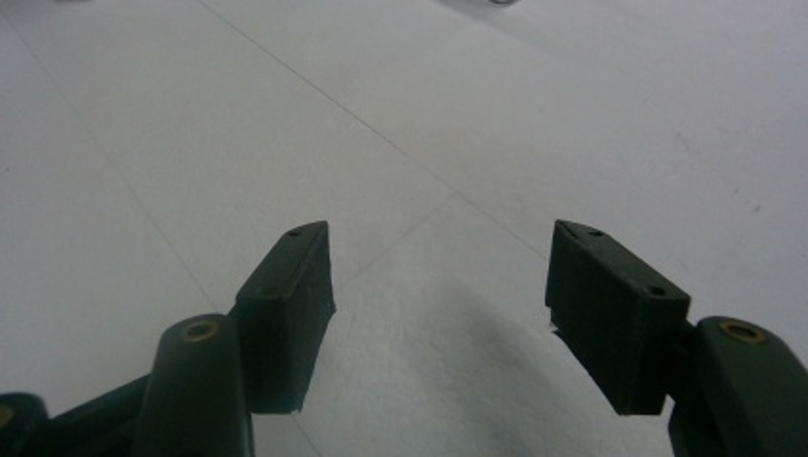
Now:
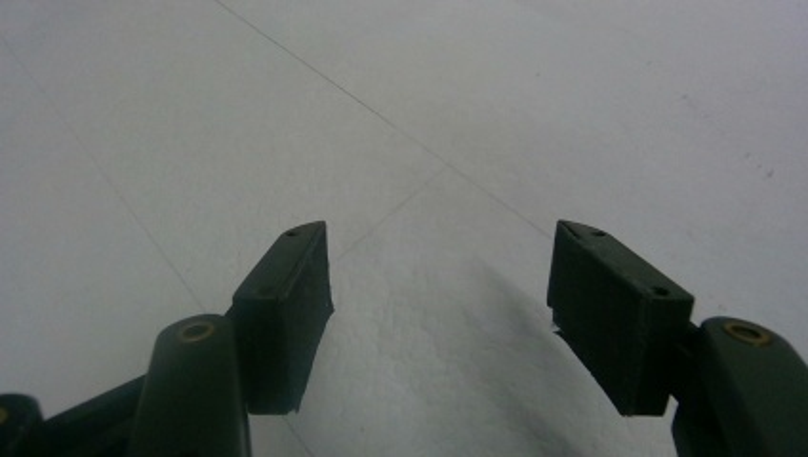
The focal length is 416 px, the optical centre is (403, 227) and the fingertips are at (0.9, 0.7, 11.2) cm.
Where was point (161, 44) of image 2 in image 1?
[189, 71]
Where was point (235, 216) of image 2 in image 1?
[256, 235]
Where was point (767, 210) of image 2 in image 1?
[754, 242]
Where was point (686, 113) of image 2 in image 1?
[680, 149]
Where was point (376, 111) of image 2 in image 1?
[390, 140]
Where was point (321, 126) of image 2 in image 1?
[337, 153]
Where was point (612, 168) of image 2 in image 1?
[610, 199]
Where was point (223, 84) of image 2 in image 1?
[247, 111]
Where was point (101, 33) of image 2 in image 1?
[133, 59]
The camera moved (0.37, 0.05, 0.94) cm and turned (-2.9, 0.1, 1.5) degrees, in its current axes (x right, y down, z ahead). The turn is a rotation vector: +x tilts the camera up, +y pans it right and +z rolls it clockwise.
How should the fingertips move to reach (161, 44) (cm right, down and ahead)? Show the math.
Match in image 1: (189, 71)
Lens distortion: small
Without the rotation = (189, 71) rotated by (2.9, -0.1, -1.5) degrees = (179, 52)
Parallax in x = 179 − 161 = 18 px
Pixels from centre = 179 − 403 = -224 px
Depth = (focal length × move right − pixels from centre × move ahead) ÷ parallax = (416 × 0.37 − (-224) × 0.94) ÷ 18 = (153.92 − (-210.56)) ÷ 18 = 364.48 ÷ 18 = 20.2 cm
Right of the camera ≈ -11.8 cm
Down from the camera ≈ -9.1 cm
Offset = (right, down, depth) − fingertips = (-11.8, -9.1, 20.2) − (0.9, 0.7, 11.2) = (-12.7, -9.8, 9.0) cm
Between the fingers? no
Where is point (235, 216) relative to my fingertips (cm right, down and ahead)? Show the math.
Match in image 1: (256, 235)
Lens distortion: small
Without the rotation = (256, 235) rotated by (2.9, -0.1, -1.5) degrees = (255, 218)
Parallax in x = 255 − 235 = 20 px
Pixels from centre = 255 − 403 = -148 px
Depth = (focal length × move right − pixels from centre × move ahead) ÷ parallax = (416 × 0.37 − (-148) × 0.94) ÷ 20 = (153.92 − (-139.12)) ÷ 20 = 293.04 ÷ 20 = 14.7 cm
Right of the camera = (x − centre x) × depth ÷ focal length = (235 − 403) × 14.7 ÷ 416 = -5.9 cm
Down from the camera = (y − centre y) × depth ÷ focal length = (216 − 227) × 14.7 ÷ 416 = -0.4 cm
Offset = (right, down, depth) − fingertips = (-5.9, -0.4, 14.7) − (0.9, 0.7, 11.2) = (-6.8, -1.1, 3.5) cm
Between the fingers? no
